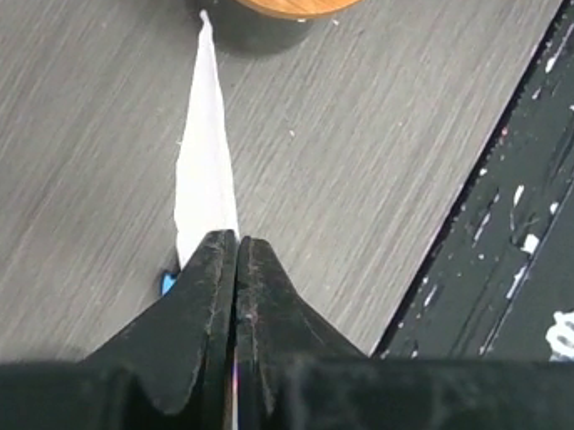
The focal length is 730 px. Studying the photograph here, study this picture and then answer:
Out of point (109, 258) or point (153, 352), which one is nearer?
point (153, 352)

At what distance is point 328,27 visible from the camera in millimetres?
462

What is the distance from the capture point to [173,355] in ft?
0.271

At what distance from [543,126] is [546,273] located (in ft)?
0.324

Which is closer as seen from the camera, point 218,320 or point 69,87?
point 218,320

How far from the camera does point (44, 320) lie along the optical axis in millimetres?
430

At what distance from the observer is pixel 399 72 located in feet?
1.553

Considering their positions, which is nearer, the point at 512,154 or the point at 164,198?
the point at 164,198

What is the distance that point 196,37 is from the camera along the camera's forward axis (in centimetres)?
44.3

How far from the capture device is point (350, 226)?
470 mm

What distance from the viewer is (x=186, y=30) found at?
44.2 cm

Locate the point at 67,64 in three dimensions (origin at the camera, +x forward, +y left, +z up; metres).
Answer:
(0.427, 0.134, 0.092)

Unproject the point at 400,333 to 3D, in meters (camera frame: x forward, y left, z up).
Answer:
(0.480, -0.072, -0.076)

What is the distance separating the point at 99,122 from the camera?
1.419ft

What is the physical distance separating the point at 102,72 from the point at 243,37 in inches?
3.56

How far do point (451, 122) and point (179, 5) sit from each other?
19.3 centimetres

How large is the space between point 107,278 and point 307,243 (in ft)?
0.412

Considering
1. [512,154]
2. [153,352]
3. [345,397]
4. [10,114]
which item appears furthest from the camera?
[512,154]

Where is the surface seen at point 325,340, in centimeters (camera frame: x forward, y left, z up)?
(9.2, -0.5, -1.5)

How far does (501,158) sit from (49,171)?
29.3 cm

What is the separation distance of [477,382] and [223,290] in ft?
0.251

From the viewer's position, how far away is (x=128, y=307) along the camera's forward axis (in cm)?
44.1

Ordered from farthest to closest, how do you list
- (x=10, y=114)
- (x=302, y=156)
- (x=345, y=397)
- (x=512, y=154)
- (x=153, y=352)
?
1. (x=512, y=154)
2. (x=302, y=156)
3. (x=10, y=114)
4. (x=153, y=352)
5. (x=345, y=397)
